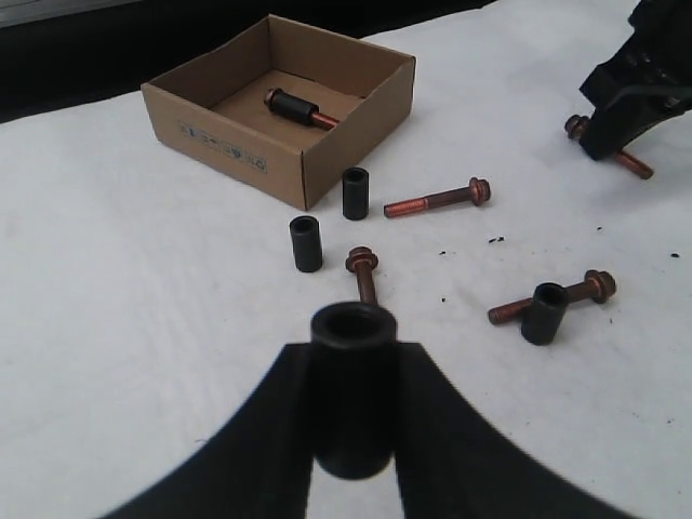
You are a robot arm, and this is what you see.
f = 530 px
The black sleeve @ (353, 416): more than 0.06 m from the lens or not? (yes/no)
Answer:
yes
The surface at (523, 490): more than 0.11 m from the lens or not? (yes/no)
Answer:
no
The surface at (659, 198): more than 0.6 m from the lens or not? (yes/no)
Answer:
no
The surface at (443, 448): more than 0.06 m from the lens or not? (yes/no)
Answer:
yes
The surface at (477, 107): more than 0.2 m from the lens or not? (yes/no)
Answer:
yes
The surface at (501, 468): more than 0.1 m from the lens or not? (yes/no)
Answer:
no
